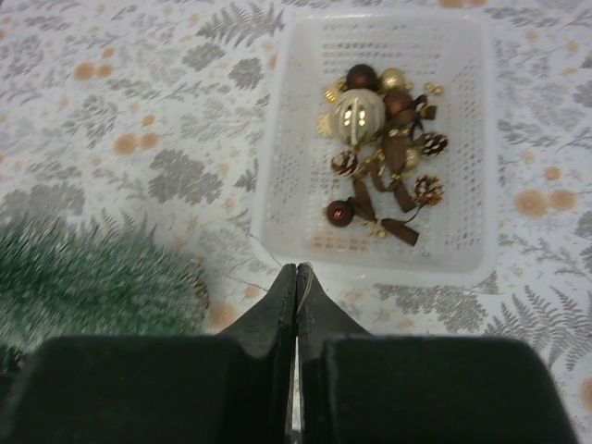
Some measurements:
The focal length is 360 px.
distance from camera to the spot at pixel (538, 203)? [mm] 481mm
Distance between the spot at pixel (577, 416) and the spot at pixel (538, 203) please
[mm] 259mm
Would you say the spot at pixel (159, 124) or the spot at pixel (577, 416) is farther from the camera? the spot at pixel (159, 124)
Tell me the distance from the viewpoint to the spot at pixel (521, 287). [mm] 456mm
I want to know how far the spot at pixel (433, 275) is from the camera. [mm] 371mm
